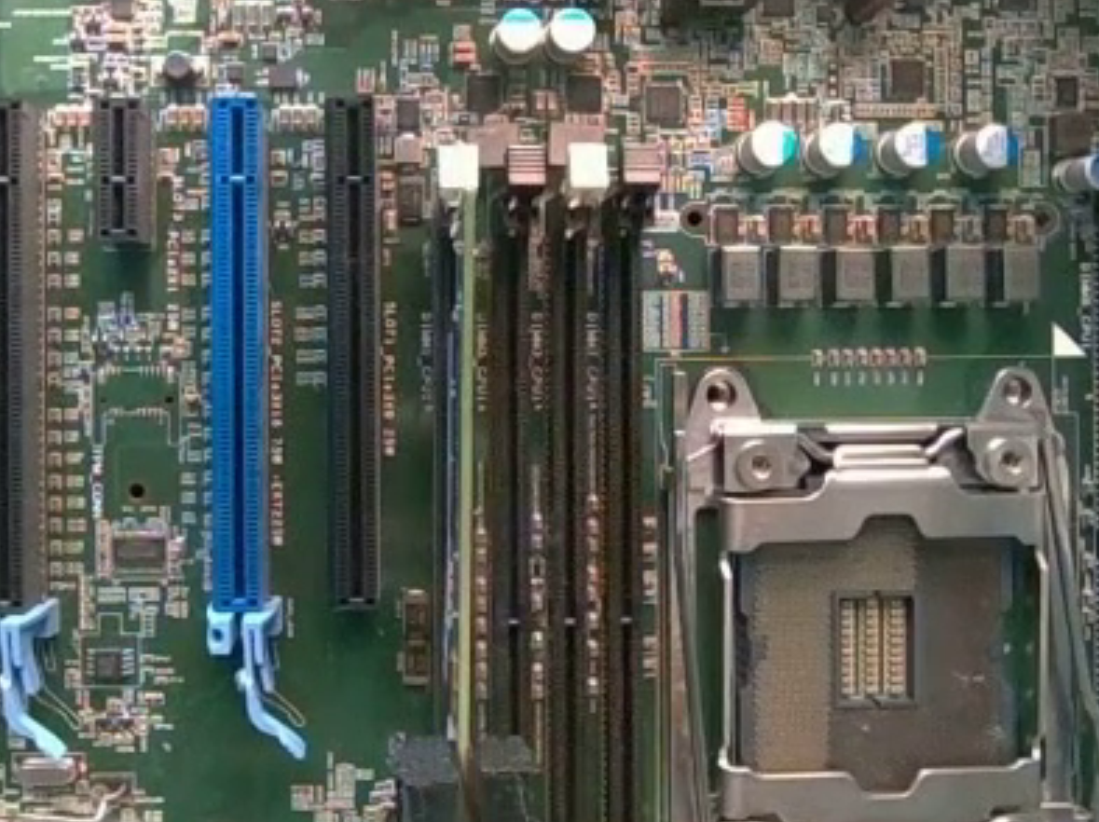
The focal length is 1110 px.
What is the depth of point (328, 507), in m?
0.20
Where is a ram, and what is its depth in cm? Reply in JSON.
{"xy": [465, 473], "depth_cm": 19.6}
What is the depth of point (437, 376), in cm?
20.3
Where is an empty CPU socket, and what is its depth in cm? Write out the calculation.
Pixel: (873, 627)
Edges: (699, 650), (1051, 634)
Size in pixels = √((1051 - 699)² + (650 - 634)²) = 352 px
Physical size ≈ 6.6 cm
Depth = focal length · physical size / size in pixels = 1110 · 6.6 / 352 = 20.8 cm
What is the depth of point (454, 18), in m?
0.20
